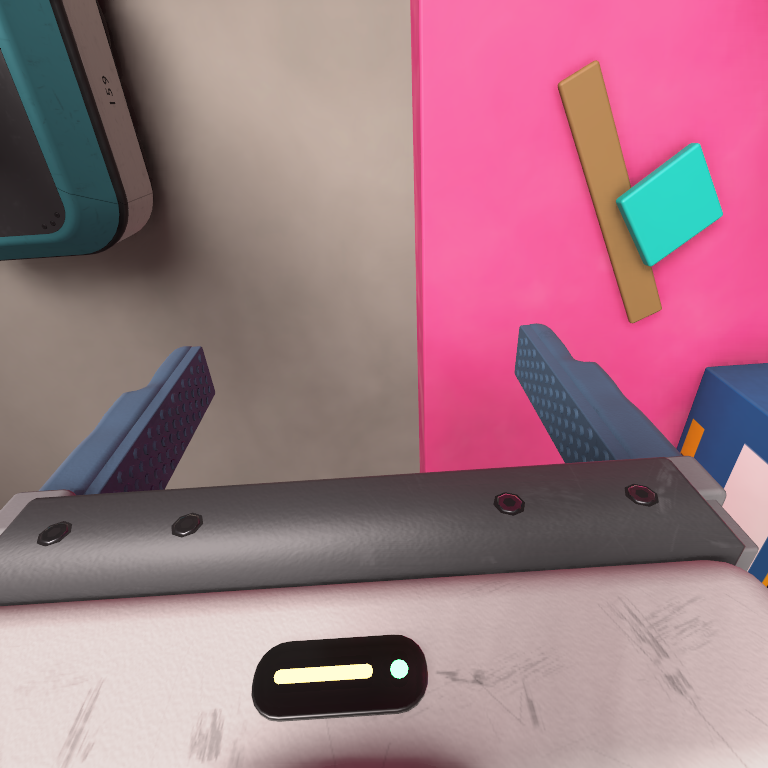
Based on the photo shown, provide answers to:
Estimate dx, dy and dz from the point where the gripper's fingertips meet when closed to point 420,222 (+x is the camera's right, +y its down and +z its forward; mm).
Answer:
(30, -92, 120)

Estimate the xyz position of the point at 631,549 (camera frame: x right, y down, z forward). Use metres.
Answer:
(0.034, 0.023, 0.062)

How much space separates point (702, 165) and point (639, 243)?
50mm

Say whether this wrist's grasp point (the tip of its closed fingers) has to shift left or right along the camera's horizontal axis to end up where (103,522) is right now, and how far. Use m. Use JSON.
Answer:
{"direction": "left", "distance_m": 0.037}

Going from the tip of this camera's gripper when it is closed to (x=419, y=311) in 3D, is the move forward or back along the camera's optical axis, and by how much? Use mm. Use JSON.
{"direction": "forward", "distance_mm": 168}

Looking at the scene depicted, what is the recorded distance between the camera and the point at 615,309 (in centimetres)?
31.1

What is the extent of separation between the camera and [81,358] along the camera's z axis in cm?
117.6

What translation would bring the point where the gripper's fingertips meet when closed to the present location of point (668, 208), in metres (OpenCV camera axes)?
(0.175, -0.094, 0.102)

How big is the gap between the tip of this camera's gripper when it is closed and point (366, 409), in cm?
113.2

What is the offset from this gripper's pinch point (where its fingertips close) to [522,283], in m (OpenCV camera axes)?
(0.099, -0.058, 0.135)

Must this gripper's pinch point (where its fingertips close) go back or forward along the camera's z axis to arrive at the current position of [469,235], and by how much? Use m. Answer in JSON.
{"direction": "forward", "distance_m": 0.118}

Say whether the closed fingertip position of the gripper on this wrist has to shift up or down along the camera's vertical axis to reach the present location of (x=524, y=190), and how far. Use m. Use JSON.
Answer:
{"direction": "up", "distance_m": 0.106}

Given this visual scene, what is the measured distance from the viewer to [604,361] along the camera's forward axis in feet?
1.089

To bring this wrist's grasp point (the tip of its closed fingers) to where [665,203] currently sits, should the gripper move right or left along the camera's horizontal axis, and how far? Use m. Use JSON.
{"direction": "right", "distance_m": 0.172}

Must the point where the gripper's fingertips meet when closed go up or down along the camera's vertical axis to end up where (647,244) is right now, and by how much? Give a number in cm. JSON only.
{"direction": "up", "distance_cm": 7.6}

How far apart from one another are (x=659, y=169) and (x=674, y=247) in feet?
0.159

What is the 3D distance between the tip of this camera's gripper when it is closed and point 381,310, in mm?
989

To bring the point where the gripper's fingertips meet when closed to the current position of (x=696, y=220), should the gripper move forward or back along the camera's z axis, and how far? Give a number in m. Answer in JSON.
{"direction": "forward", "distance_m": 0.108}

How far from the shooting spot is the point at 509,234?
0.282 metres

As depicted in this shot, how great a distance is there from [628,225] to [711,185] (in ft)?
0.160
